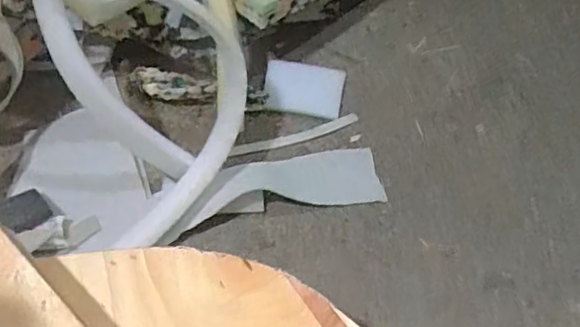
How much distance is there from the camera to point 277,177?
0.583 m

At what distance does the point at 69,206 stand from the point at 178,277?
0.260m

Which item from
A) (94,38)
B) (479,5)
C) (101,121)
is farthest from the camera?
(479,5)

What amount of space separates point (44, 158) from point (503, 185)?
49.6 centimetres

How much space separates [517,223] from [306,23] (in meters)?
0.338

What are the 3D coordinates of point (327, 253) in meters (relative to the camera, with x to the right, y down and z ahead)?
(0.037, 0.089, 0.551)

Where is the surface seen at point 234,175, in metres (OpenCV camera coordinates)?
(-0.056, 0.012, 0.566)

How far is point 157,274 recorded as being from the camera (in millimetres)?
379

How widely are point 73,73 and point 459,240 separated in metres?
0.405

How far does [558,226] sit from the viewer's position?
1.882 ft

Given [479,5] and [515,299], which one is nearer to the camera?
[515,299]

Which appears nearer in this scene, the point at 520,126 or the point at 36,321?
the point at 36,321

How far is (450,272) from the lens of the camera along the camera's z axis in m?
0.537

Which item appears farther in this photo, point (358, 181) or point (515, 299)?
point (358, 181)

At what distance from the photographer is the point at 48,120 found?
0.658 metres

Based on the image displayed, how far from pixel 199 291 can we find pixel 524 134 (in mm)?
438

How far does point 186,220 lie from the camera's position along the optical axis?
548 millimetres

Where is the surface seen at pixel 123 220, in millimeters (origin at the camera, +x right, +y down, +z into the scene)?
(-168, 58, 564)

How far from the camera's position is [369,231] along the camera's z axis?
1.856 ft

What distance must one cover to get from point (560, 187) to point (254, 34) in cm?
39.1

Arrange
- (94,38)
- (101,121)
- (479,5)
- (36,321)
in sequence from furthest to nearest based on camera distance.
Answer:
(479,5) > (94,38) > (101,121) > (36,321)

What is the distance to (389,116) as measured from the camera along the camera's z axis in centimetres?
64.5

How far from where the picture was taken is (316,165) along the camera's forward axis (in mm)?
602
